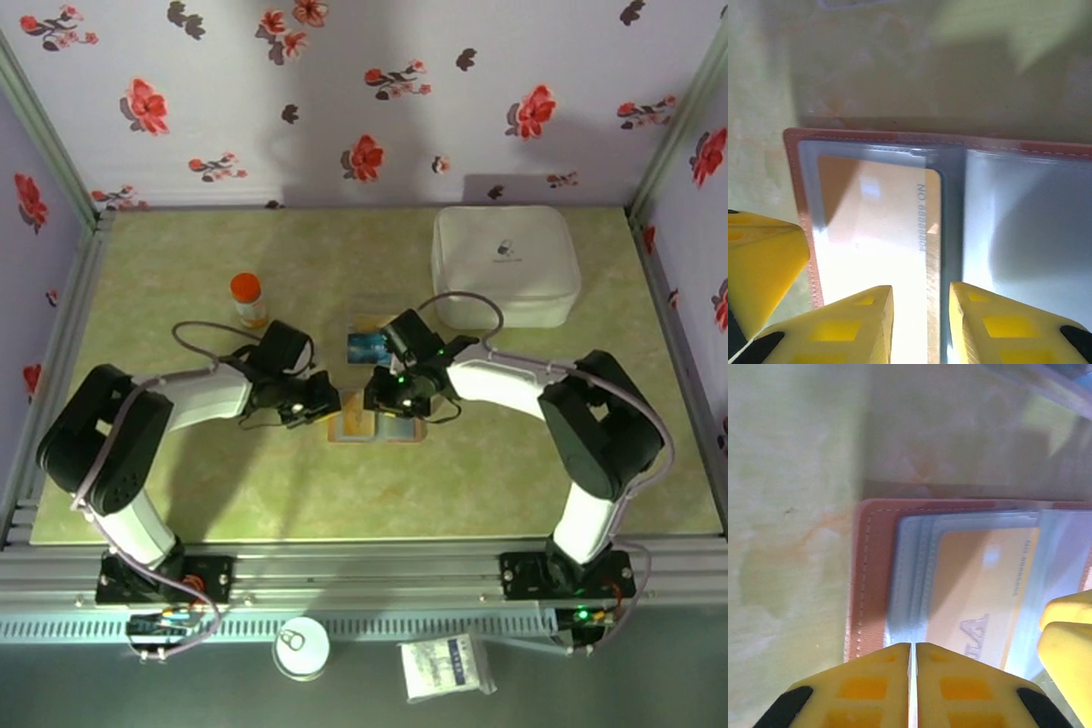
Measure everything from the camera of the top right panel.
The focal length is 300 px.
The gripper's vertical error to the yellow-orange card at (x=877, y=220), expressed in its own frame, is 9 millimetres up.
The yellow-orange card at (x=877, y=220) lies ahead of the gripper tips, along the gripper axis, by 31 millimetres.
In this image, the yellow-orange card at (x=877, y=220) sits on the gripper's left.
